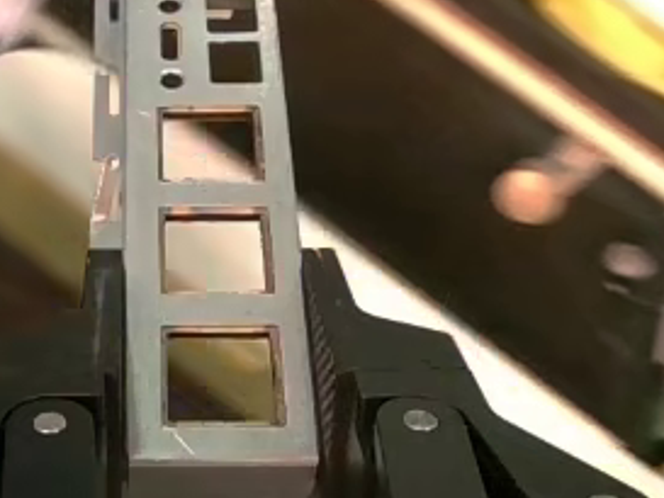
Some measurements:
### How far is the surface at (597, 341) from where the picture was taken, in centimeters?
136.4 cm

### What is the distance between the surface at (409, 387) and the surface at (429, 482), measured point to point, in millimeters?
19 mm

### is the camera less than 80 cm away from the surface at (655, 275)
no

